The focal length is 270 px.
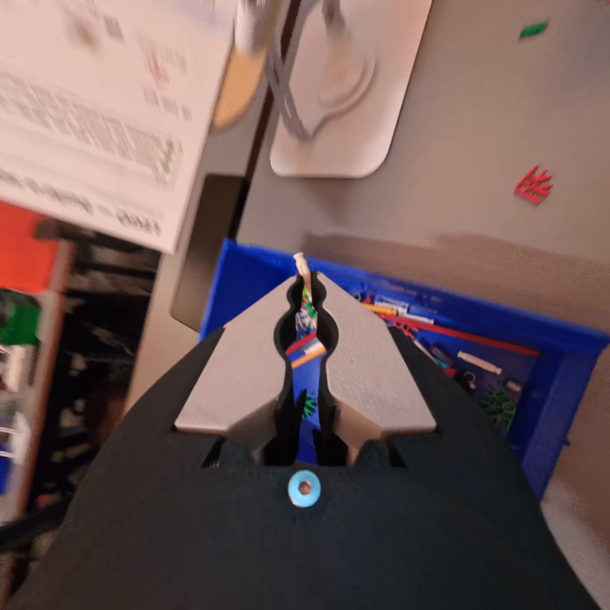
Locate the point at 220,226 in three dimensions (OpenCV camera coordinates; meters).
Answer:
(-0.134, -0.125, 0.422)

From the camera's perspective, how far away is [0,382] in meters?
1.548

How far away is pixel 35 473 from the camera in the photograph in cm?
151.7

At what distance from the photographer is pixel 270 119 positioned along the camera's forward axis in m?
0.382

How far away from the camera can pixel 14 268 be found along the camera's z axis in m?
1.165

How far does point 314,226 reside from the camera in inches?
13.12

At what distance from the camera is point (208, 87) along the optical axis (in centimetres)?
17.6

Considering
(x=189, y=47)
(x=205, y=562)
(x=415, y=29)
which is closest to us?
(x=205, y=562)

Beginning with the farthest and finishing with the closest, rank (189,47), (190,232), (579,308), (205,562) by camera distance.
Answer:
(190,232) → (579,308) → (189,47) → (205,562)

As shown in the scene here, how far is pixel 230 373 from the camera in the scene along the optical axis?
0.077m

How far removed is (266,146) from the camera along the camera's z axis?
1.255 feet

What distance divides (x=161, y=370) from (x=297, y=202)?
37.5cm

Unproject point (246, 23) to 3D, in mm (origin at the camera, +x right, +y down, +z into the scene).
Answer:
(-36, -172, 162)

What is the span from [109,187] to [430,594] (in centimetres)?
23.3

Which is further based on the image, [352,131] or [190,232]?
[190,232]

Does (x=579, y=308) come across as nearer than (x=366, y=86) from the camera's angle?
Yes

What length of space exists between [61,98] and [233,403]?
21.9 centimetres

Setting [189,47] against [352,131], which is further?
[352,131]

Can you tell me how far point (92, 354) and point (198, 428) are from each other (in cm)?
207.6

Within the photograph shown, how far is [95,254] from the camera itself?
71.67 inches

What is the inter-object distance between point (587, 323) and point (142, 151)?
34.4cm

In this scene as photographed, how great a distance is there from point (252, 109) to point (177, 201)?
0.312 m

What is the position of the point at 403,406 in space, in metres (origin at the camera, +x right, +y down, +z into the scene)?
(0.025, 0.026, 0.068)
